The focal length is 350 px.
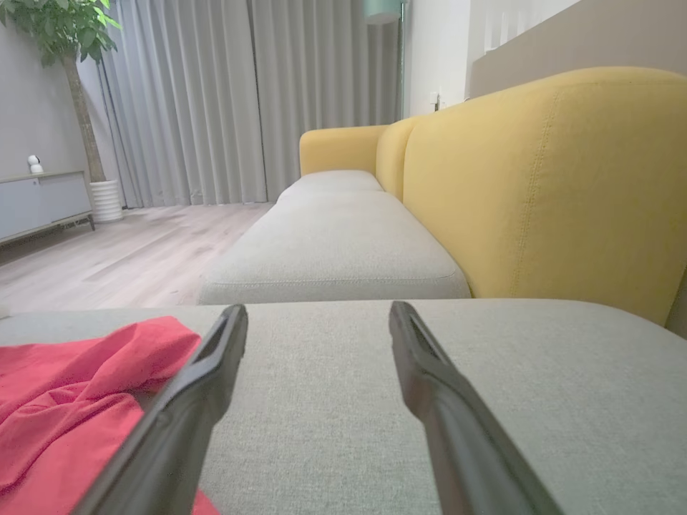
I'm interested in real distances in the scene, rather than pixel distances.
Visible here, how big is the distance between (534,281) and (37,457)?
68.1 centimetres

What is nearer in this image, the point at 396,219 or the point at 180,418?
the point at 180,418

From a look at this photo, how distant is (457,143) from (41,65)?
3.677 m

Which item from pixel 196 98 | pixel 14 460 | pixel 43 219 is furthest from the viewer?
pixel 196 98

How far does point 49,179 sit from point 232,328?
10.461 feet

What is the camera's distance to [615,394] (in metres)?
0.302

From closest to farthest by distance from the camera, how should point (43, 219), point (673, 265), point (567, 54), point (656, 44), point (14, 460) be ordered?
point (14, 460) → point (673, 265) → point (656, 44) → point (567, 54) → point (43, 219)

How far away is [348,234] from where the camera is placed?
2.939 feet

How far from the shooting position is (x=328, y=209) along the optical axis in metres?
1.224

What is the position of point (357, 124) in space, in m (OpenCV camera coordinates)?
(0.135, -1.357, 3.745)

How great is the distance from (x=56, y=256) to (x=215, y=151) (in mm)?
2034

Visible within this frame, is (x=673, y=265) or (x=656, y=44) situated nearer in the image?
(x=673, y=265)

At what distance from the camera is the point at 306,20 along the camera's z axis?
3.445 meters

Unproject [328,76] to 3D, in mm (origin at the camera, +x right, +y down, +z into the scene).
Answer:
(-151, -1769, 3599)

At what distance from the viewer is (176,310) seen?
0.480m

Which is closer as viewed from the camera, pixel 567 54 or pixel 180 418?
pixel 180 418

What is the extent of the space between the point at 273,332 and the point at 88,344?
0.185 m

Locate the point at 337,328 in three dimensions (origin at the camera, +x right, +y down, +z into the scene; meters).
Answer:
(-0.007, 0.083, 0.406)

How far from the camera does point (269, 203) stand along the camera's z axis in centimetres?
390.9

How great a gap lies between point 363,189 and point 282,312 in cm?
142.4

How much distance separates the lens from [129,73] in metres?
3.517

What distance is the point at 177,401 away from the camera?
69 millimetres

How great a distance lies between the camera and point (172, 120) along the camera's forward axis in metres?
3.678
